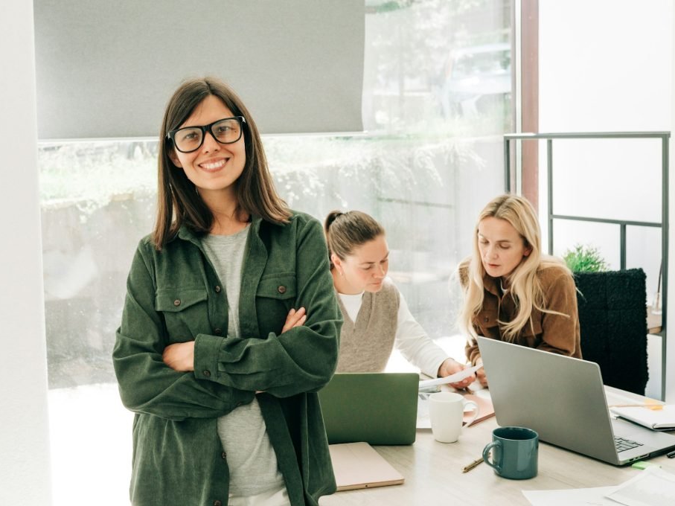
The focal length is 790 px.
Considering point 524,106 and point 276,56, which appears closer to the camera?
point 276,56

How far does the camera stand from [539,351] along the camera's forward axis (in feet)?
5.69

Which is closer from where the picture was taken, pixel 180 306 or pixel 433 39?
pixel 180 306

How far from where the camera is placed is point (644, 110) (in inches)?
139

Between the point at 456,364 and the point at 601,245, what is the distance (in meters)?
1.70

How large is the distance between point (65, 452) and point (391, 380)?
1713 mm

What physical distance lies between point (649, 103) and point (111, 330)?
251 centimetres

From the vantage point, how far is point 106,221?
2.96m

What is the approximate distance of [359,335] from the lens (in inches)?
101

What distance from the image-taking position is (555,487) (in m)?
1.61

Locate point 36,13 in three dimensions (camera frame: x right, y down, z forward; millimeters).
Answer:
(-992, -790, 2594)

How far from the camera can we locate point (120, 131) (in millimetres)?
2771

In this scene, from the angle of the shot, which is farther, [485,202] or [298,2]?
[485,202]

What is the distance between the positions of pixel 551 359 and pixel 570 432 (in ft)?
0.61

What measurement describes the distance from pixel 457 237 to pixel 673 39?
1.32m

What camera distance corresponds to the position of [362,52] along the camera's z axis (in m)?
3.19

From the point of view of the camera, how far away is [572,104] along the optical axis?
3.88 m

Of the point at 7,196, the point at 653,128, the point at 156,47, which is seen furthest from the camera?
the point at 653,128

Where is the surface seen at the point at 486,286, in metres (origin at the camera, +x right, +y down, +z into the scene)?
(0.48, 0.11, 2.54)

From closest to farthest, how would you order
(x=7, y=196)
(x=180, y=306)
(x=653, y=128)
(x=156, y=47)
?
(x=180, y=306), (x=7, y=196), (x=156, y=47), (x=653, y=128)

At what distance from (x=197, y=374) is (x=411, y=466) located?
557 mm

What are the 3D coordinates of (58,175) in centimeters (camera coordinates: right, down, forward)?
(-100, -28, 283)

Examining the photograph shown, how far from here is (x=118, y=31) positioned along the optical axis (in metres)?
2.72
